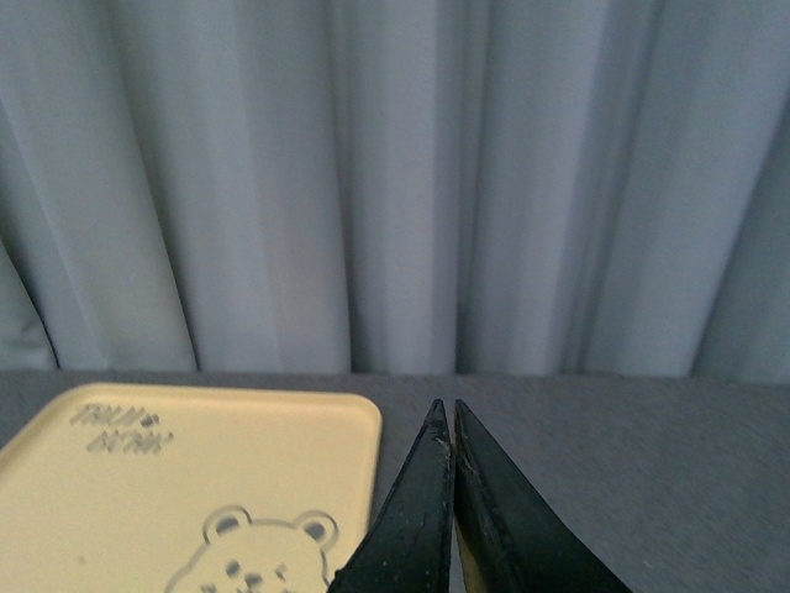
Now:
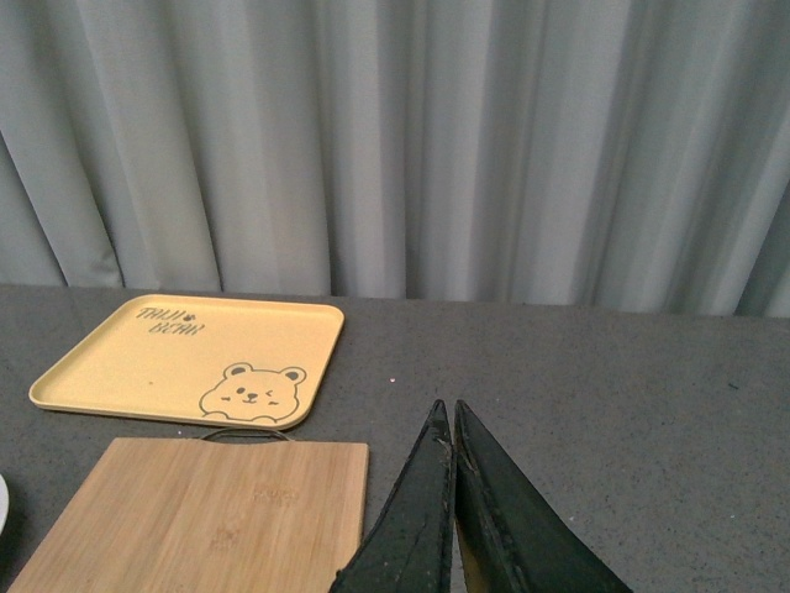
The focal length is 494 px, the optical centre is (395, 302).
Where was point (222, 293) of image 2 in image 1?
[199, 374]
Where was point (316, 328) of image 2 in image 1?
[343, 434]
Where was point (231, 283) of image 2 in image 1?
[211, 359]
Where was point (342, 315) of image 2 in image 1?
[378, 411]
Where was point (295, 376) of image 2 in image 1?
[320, 531]
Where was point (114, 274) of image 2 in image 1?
[41, 351]
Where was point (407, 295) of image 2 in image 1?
[457, 368]
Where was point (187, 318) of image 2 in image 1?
[146, 421]
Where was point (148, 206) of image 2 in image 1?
[84, 260]
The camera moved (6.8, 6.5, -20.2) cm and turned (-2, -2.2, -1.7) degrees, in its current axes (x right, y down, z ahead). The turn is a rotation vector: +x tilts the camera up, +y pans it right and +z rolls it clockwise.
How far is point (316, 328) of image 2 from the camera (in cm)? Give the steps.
In image 1: (343, 434)
Lens distortion: small
Corrected for the turn = (343, 434) rotated by (2, 2.2, 1.7) degrees = (359, 414)
Parallax in y = 414 - 328 = 86 px
Pixels from centre = 414 - 302 = 112 px
Depth = (focal length * move down - pixels from centre * move ahead) / parallax = (494 * 6.5 - 112 * (-20.2)) / 86 = (3211 - (-2262.4)) / 86 = 5473.4 / 86 = 63.6 cm
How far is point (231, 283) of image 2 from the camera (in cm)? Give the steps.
In image 1: (211, 359)
Lens distortion: small
Corrected for the turn = (211, 359) rotated by (2, 2.2, 1.7) degrees = (232, 336)
Parallax in y = 336 - 283 = 53 px
Pixels from centre = 336 - 302 = 34 px
Depth = (focal length * move down - pixels from centre * move ahead) / parallax = (494 * 6.5 - 34 * (-20.2)) / 53 = (3211 - (-686.8)) / 53 = 3897.8 / 53 = 73.5 cm
